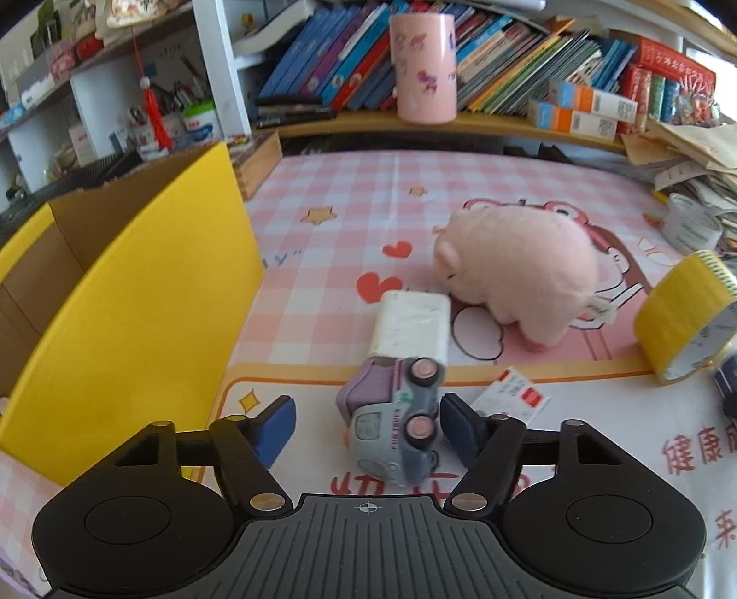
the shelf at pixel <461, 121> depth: 42cm
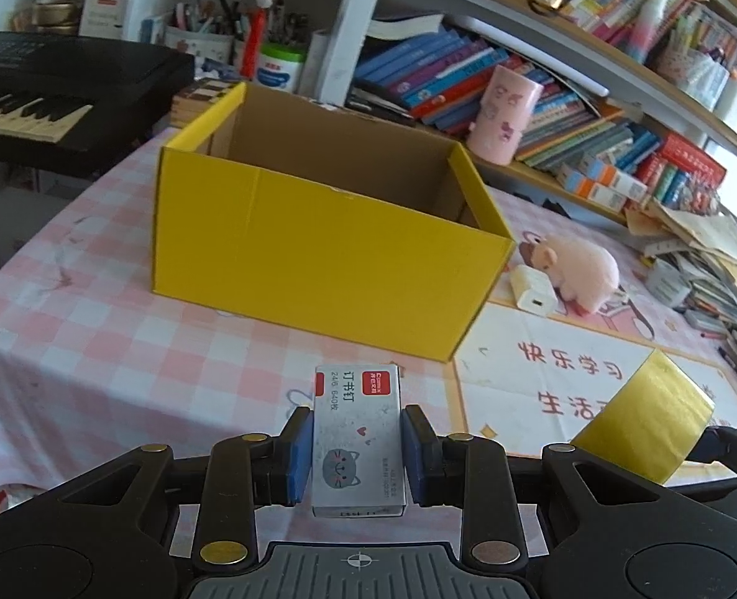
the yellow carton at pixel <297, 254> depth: 30cm
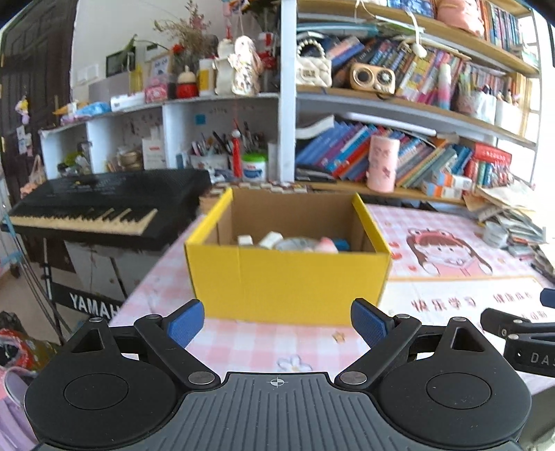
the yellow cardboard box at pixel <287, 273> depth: 29cm
